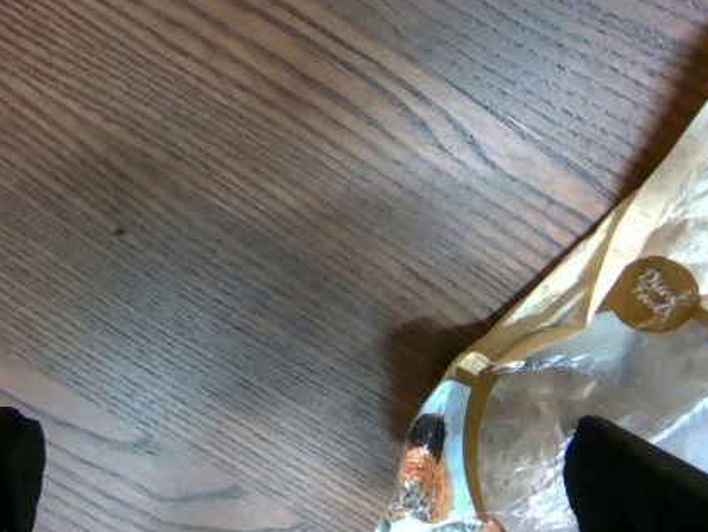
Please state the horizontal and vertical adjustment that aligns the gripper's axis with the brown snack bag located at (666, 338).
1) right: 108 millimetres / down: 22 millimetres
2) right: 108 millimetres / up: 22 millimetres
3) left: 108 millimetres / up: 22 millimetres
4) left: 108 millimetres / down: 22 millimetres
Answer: 1)
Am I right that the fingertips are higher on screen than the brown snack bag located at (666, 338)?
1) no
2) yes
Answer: 1)
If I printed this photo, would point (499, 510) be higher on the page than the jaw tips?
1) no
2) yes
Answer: 1)
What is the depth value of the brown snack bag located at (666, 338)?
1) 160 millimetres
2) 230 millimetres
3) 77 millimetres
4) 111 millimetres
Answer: 1)
